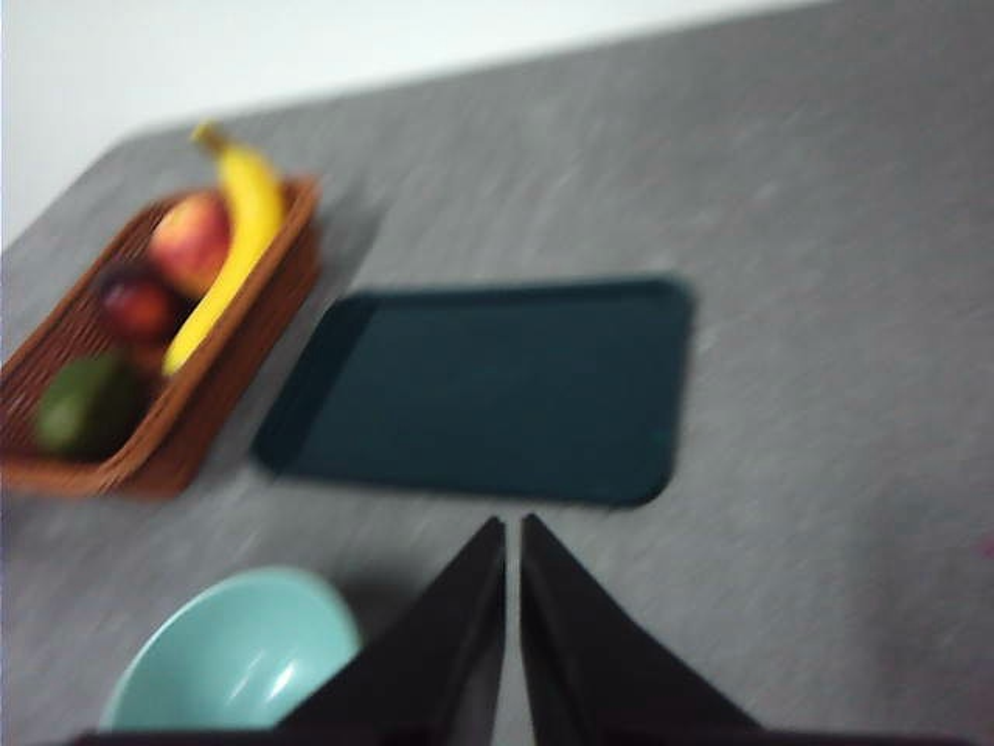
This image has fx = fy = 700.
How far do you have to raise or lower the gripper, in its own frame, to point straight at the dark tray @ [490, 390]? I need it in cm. The gripper should go 9.2 centimetres down.
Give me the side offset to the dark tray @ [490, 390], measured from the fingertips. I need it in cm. Just about 1.2 centimetres left.
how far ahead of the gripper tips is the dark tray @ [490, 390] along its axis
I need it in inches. Close to 11.2 inches.
